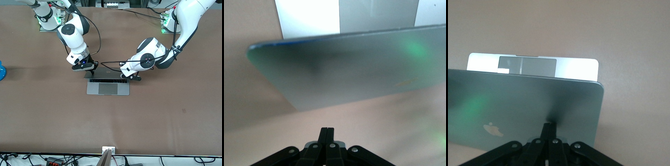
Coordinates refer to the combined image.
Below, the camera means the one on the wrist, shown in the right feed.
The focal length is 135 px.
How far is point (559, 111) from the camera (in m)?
0.142
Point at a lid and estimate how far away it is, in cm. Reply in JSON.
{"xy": [524, 103], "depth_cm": 14.6}
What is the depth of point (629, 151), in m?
0.235
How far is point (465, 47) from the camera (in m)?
0.339
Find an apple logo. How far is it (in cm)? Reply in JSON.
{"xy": [493, 129], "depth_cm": 18.8}
